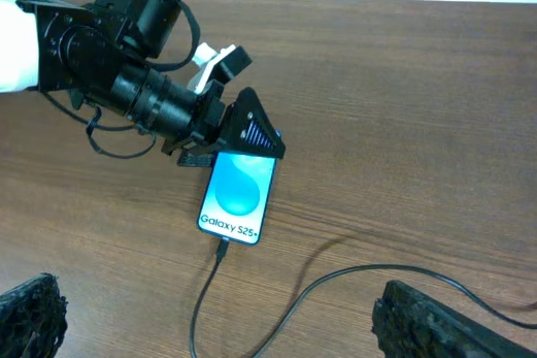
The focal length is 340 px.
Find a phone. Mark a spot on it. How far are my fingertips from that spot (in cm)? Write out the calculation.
Where the fingertips would meet: pixel (222, 294), depth ≈ 9.5 cm
Phone: pixel (231, 217), depth ≈ 40.2 cm
Ahead = object depth − fingertip depth = 40.2 − 9.5 = 30.7 cm
Right of the fingertips ≈ 1.1 cm
Down from the fingertips ≈ 2.0 cm
Straight-line distance = √(ahead² + right² + down²) = √(30.7² + 1.1² + 2.0²) = 30.8 cm
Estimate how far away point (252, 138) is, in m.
0.33
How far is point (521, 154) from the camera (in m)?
0.40
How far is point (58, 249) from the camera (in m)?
0.43
